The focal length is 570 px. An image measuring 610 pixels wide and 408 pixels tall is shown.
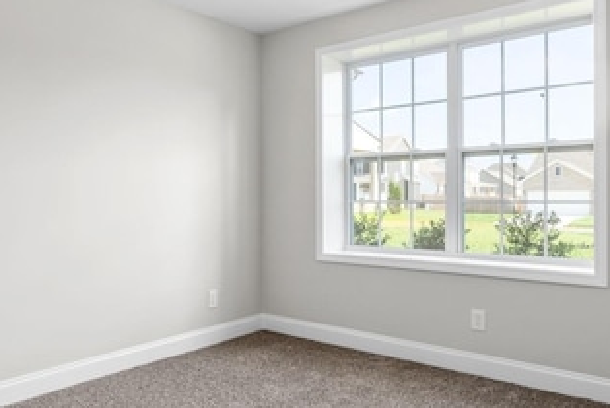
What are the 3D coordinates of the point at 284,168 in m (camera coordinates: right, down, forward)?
(-0.18, -0.30, 4.60)

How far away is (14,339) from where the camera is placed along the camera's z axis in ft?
10.1

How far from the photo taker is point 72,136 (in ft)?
11.0

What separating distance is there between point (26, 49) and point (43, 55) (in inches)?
4.2

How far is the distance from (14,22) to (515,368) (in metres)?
3.53

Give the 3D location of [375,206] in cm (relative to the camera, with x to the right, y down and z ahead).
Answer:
(54, 2, 444)

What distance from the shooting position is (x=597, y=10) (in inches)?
125

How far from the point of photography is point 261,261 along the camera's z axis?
4738 millimetres

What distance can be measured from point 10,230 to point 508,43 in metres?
3.28

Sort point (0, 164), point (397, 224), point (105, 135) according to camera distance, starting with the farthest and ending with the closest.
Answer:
point (397, 224), point (105, 135), point (0, 164)

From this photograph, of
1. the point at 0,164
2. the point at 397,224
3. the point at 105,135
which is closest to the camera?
the point at 0,164

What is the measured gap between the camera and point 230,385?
11.1 feet

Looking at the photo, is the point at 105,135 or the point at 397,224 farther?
the point at 397,224

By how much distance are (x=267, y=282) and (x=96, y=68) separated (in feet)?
7.18

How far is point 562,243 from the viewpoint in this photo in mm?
3545

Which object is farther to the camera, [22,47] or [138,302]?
[138,302]

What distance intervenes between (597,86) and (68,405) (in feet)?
11.1

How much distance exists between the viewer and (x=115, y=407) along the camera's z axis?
301 centimetres

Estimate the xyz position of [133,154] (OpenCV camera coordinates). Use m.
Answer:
(-1.16, -0.33, 3.72)

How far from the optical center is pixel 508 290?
3.52 m

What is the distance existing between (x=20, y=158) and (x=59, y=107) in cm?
39

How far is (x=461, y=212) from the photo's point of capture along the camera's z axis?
397cm

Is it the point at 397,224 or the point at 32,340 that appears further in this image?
the point at 397,224
